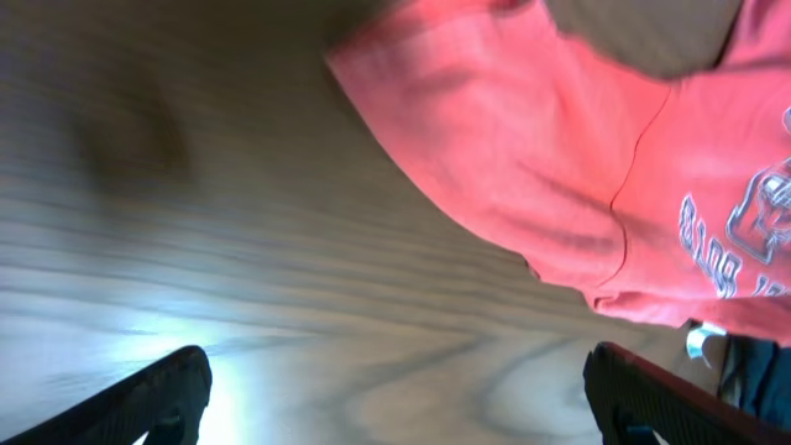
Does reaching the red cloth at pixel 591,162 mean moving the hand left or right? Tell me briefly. Right, as far as I can tell.
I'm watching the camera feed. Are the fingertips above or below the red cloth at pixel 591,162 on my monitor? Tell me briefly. The fingertips appear below the red cloth at pixel 591,162 in the picture.
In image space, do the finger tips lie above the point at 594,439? Yes.
